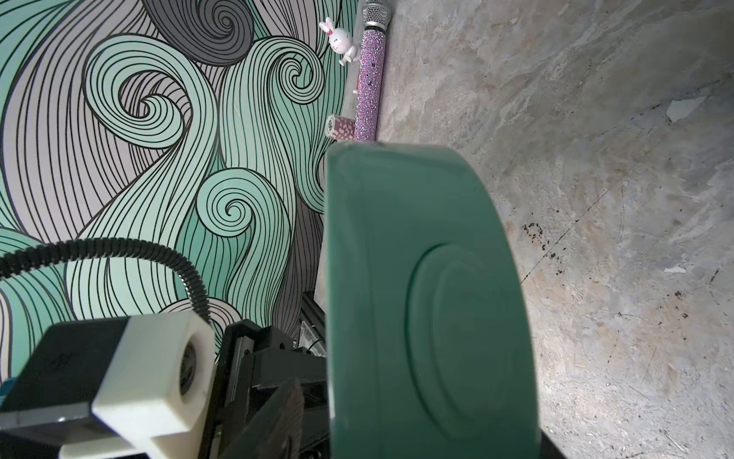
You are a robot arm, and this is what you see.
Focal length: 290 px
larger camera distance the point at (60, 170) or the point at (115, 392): the point at (60, 170)
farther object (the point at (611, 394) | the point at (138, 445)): the point at (611, 394)
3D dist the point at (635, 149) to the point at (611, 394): 19 cm
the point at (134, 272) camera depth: 58 cm
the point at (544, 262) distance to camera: 27 cm
